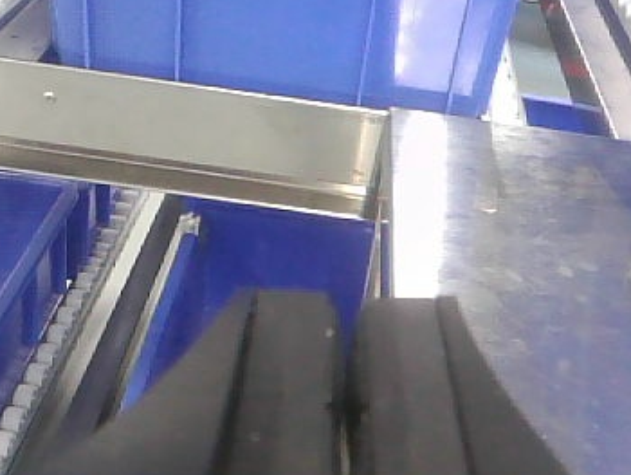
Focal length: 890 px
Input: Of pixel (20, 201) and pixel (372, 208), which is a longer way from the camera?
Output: Pixel (20, 201)
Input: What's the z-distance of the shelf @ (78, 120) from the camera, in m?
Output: Approximately 0.663 m
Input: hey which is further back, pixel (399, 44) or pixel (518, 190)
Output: Pixel (399, 44)
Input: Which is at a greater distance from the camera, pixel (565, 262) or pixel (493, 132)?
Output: Pixel (493, 132)
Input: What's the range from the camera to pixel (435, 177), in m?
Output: Approximately 0.532 m
